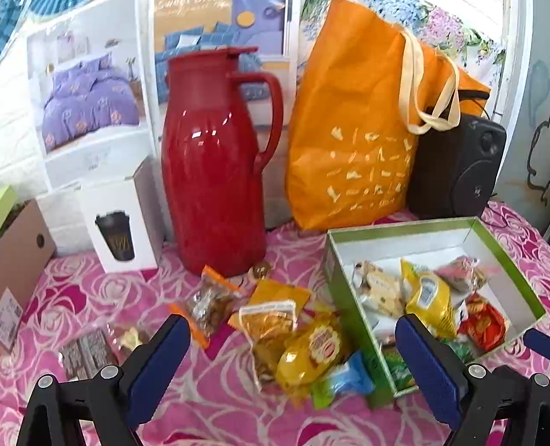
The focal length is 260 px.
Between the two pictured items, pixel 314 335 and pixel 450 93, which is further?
pixel 450 93

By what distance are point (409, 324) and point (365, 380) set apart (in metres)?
0.16

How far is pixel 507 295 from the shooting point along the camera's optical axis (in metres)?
0.28

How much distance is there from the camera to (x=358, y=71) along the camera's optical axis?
0.872ft

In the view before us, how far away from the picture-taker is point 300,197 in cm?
34.8

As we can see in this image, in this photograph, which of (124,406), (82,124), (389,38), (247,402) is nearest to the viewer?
(124,406)

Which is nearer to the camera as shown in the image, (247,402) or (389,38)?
(247,402)

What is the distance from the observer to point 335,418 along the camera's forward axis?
19.9cm

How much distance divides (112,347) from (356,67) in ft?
1.36

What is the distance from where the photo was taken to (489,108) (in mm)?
407

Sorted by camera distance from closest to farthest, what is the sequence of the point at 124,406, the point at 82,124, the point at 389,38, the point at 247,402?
1. the point at 124,406
2. the point at 247,402
3. the point at 389,38
4. the point at 82,124

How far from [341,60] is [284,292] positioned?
27.3 centimetres

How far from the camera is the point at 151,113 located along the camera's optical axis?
0.33 meters

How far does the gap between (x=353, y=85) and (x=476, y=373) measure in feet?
1.02

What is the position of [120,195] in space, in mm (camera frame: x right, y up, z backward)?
(-201, 39, -299)

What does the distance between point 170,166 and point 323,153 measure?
0.630 ft

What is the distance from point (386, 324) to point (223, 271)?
22.5 cm

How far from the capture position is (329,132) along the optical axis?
0.32 metres

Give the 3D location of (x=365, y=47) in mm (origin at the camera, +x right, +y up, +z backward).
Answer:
(98, 204, -241)

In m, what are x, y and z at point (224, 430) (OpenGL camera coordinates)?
(-0.052, -0.193, -0.189)

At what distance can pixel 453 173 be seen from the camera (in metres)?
0.33

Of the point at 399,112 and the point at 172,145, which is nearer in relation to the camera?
the point at 172,145

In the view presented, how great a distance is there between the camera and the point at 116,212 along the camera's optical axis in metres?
0.31
